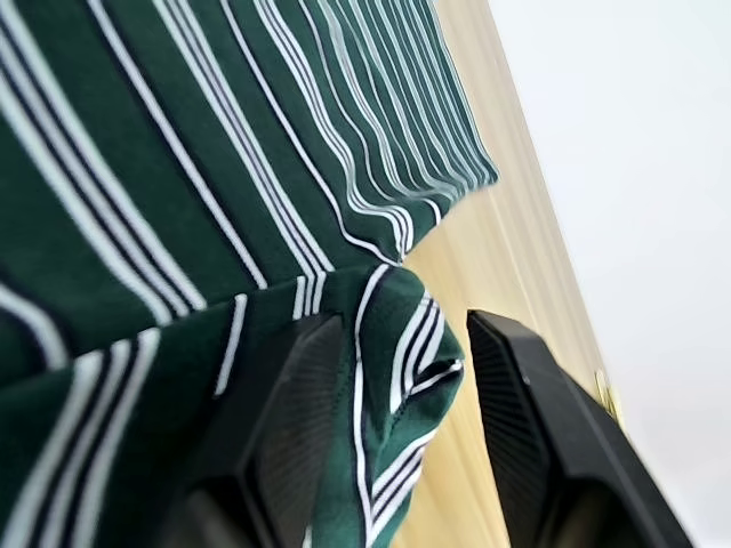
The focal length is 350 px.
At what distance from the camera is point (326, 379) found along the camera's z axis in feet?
0.283

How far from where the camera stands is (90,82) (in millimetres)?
81

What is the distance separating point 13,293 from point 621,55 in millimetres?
640

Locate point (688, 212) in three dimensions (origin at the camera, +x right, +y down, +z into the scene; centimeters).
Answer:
(45.0, -11.3, 48.7)

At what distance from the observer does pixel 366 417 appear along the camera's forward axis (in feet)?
0.357

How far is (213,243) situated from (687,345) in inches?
27.98

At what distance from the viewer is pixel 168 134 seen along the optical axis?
0.308 feet

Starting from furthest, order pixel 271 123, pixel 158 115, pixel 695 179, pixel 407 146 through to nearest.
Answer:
pixel 695 179
pixel 407 146
pixel 271 123
pixel 158 115

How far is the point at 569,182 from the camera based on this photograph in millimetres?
537

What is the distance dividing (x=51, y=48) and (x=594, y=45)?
1.980 feet

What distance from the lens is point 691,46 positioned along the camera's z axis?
1.367ft

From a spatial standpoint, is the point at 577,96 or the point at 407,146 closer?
the point at 407,146

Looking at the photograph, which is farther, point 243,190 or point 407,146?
point 407,146

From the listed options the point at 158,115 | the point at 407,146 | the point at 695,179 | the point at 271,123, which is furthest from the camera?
the point at 695,179

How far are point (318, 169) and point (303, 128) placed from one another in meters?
0.016

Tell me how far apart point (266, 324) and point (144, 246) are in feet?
0.114

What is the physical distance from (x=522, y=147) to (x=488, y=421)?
0.502 meters

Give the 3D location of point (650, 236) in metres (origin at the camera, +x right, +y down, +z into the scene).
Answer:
(0.418, -0.084, 0.517)

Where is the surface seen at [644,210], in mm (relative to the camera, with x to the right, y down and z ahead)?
(403, -121, 508)

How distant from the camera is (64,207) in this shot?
73mm

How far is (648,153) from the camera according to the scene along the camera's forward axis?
18.99 inches

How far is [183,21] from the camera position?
0.102 meters
